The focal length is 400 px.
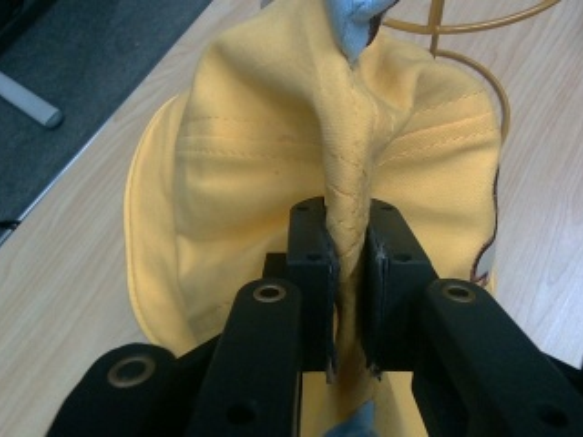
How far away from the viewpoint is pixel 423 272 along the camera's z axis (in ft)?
0.256

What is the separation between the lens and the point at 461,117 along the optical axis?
0.134 m

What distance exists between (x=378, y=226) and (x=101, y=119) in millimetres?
1363

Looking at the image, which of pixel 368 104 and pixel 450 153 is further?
pixel 450 153

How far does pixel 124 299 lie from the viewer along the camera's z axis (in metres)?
0.373

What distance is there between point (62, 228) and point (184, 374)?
0.416 meters

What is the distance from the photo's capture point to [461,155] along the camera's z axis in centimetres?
13.7

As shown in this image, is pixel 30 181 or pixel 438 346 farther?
pixel 30 181

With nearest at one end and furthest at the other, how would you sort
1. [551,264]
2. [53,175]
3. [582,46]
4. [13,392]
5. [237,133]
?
[237,133], [551,264], [13,392], [582,46], [53,175]

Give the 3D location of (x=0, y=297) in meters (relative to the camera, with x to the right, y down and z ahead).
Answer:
(-0.289, 0.079, 0.397)

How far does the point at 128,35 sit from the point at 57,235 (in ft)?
3.996

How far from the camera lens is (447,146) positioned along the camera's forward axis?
0.136 meters

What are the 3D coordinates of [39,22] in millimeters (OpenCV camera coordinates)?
(-949, -738, 1497)

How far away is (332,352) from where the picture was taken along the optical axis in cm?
8.5

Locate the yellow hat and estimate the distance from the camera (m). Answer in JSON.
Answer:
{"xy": [254, 153], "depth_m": 0.130}

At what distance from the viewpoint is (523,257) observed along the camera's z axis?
31.9 cm

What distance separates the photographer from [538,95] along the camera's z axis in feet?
1.228

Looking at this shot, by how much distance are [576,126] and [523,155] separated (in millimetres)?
58
